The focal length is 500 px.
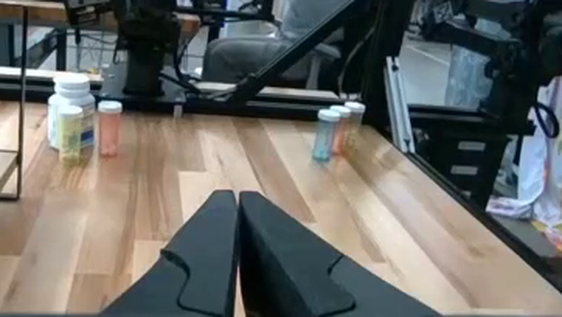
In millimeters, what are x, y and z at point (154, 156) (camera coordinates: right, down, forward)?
(-156, -3, 601)

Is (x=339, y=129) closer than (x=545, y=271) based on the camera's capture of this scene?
No

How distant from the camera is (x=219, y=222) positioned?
0.086 m

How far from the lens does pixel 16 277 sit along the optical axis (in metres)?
0.358

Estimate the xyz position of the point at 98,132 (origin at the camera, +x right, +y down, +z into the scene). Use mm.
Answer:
(-241, -33, 636)

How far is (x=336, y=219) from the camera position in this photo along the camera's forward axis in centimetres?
53.5

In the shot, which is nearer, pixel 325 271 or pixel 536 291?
pixel 325 271

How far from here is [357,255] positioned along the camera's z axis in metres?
0.479

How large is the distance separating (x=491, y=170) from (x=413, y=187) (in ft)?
1.042

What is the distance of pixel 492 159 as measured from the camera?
89.3 centimetres

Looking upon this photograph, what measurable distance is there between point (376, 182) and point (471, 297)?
207 mm

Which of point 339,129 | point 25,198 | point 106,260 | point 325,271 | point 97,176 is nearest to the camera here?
point 325,271

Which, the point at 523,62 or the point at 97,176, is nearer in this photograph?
the point at 97,176

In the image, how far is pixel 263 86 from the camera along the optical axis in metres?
0.778

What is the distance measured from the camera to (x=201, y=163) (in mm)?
604

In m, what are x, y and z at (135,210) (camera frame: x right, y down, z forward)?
(-0.143, 0.051, 0.480)

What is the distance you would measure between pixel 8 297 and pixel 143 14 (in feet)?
1.319

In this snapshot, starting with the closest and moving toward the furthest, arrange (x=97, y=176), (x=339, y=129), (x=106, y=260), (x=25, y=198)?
(x=106, y=260), (x=25, y=198), (x=97, y=176), (x=339, y=129)

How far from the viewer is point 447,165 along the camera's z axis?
873 mm

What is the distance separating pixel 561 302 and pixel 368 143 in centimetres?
34.3

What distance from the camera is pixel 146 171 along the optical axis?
0.558 m

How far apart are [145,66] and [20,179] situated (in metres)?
0.289

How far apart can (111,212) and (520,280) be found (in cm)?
37.6
